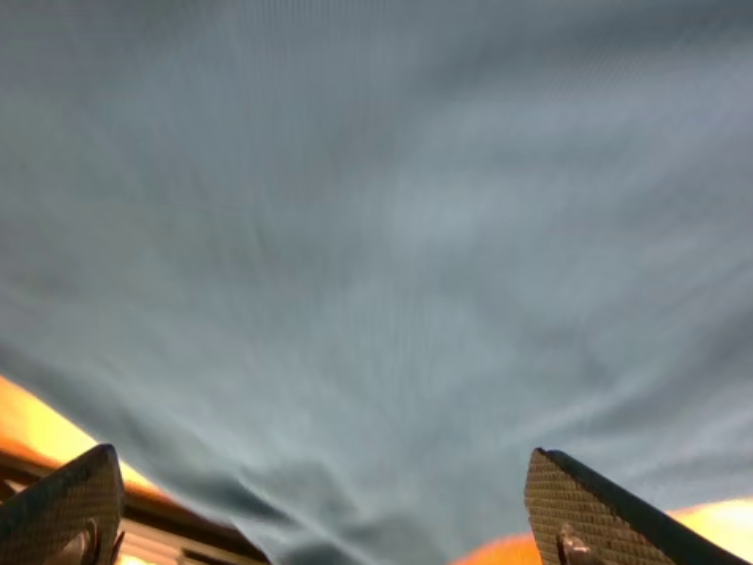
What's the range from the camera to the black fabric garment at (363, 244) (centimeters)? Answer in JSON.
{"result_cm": 15.7}
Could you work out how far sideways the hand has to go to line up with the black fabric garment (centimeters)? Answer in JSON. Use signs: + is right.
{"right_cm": 0.8}
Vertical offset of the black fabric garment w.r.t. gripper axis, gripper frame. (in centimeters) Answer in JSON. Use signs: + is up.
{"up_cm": 1.7}
